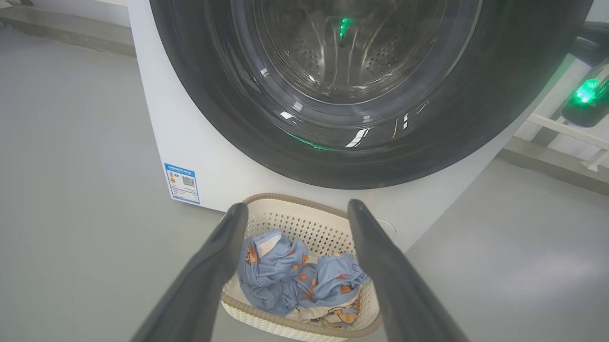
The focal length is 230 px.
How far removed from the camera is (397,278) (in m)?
0.068

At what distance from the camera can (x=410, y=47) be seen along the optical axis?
0.321 metres

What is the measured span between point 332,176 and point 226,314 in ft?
1.054

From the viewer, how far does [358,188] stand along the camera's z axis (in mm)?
398

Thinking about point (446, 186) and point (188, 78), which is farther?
point (446, 186)

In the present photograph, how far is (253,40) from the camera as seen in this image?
0.332 meters

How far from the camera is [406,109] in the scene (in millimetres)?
343

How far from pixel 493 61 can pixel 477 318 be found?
565 mm

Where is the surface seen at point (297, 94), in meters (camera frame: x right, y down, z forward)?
(-0.013, -0.148, 0.390)

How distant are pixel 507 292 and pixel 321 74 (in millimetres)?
736

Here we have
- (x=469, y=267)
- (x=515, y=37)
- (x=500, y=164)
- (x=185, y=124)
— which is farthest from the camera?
(x=500, y=164)

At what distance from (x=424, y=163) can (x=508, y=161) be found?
1.234m

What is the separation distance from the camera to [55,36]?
3.623ft

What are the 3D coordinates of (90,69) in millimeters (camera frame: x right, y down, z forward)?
(-956, -508, 986)

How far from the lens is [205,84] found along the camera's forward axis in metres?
0.334

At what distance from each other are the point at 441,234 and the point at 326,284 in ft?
1.582

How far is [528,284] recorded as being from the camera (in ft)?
2.099

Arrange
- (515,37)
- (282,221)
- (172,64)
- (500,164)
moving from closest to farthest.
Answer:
(515,37), (172,64), (282,221), (500,164)

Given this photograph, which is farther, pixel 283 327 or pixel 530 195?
pixel 530 195

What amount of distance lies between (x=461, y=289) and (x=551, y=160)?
1.199 m

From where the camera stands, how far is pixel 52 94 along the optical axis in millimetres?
791

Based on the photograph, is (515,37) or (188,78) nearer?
(515,37)

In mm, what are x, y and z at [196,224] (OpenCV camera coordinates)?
(-257, 99, 550)
